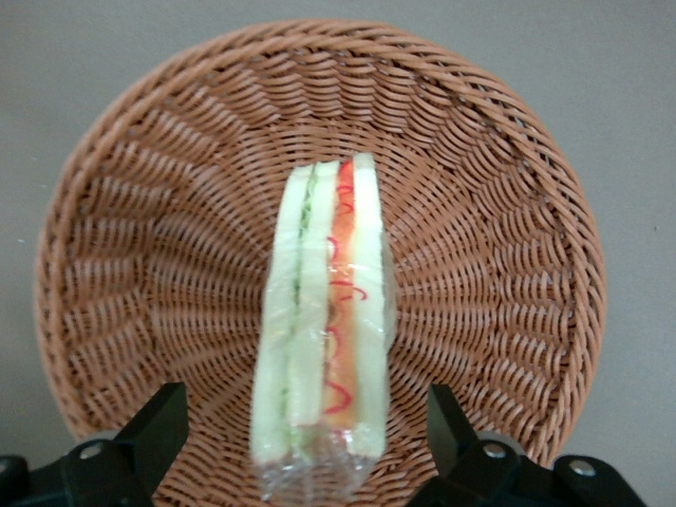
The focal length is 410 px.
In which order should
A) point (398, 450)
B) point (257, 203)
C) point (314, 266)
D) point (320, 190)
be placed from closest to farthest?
point (314, 266)
point (320, 190)
point (257, 203)
point (398, 450)

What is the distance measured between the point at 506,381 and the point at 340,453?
0.459ft

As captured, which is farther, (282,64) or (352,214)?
(282,64)

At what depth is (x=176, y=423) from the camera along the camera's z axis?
0.140m

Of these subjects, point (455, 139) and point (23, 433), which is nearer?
point (455, 139)

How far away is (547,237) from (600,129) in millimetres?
97

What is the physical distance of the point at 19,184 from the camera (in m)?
0.255

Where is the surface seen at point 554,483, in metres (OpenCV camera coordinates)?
(0.051, 0.053, 0.097)

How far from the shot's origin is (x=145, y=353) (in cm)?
25.5

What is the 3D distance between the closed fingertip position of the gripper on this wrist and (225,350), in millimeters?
111

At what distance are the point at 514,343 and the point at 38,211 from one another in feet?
1.000

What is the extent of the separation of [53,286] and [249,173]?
119mm

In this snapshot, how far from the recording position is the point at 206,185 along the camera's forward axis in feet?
0.799

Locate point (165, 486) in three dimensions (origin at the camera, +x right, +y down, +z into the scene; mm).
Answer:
(-101, 131, 234)

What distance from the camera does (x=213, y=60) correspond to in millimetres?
192

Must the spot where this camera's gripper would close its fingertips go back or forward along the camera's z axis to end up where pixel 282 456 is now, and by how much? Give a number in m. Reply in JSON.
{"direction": "back", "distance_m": 0.026}

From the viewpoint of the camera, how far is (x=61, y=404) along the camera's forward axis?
0.219 m

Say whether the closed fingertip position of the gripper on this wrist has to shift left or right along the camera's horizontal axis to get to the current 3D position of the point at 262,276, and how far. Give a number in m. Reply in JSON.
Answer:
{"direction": "left", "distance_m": 0.036}

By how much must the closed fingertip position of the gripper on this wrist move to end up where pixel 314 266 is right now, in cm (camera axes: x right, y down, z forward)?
(0.2, -4.9, 0.0)

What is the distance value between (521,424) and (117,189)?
0.253 m

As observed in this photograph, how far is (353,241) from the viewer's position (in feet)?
0.558

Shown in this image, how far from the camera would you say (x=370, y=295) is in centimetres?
16.0

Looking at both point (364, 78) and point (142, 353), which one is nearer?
point (364, 78)

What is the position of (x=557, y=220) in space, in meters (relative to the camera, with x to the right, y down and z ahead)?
(0.108, -0.019, 0.203)

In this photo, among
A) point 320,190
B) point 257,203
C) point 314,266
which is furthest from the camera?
point 257,203

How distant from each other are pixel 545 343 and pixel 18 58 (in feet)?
1.145

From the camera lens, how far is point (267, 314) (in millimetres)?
161
